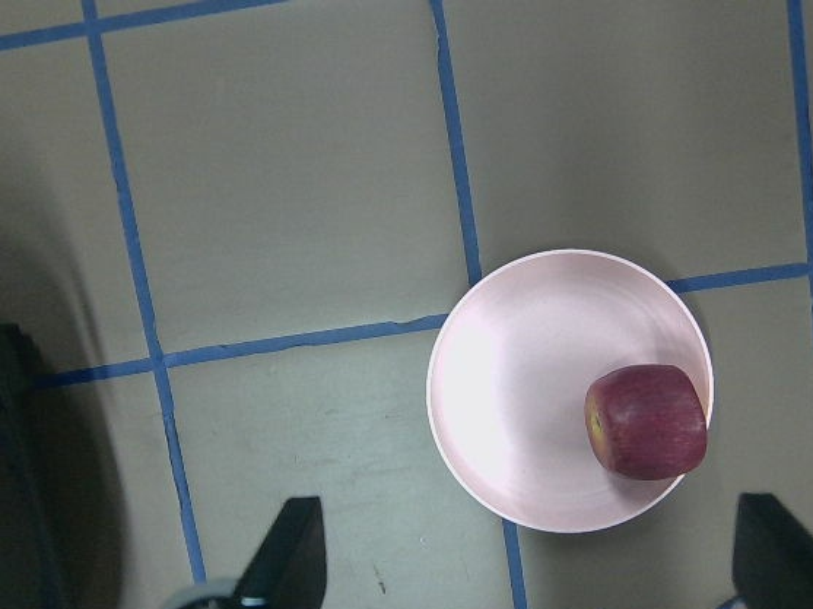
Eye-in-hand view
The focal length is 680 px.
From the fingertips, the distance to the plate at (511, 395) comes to thirty-three centimetres.
